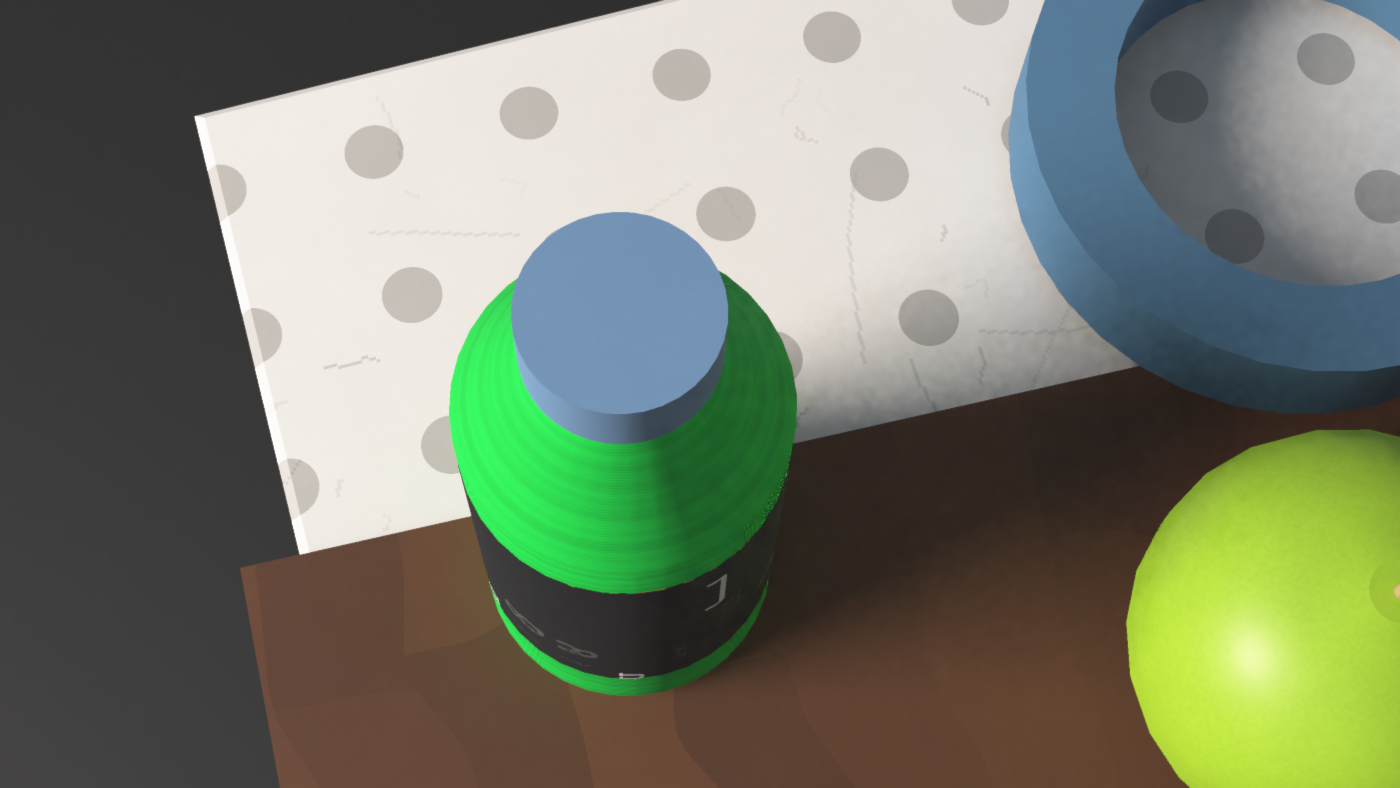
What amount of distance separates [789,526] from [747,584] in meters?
0.051

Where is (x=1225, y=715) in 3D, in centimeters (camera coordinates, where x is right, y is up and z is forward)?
(8.5, -5.2, 37.6)

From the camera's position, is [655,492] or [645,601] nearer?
[655,492]

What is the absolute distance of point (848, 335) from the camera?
45.7 cm

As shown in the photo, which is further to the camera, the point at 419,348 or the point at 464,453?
the point at 419,348

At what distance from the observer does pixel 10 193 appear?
44.11 inches

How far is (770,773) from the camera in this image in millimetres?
425

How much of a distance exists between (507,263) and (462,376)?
111 mm

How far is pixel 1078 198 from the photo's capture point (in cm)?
43.8

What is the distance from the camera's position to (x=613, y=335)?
317 mm

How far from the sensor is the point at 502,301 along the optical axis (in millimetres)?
354

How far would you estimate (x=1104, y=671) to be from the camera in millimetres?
432

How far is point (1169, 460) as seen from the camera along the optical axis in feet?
1.464

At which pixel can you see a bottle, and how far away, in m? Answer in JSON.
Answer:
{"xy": [624, 454], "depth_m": 0.330}

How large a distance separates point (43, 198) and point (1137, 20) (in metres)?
0.774

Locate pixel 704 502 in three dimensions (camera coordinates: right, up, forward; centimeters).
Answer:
(0.1, -1.6, 34.1)

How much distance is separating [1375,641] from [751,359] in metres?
0.111

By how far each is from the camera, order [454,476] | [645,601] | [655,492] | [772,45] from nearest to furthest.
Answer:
1. [655,492]
2. [645,601]
3. [454,476]
4. [772,45]
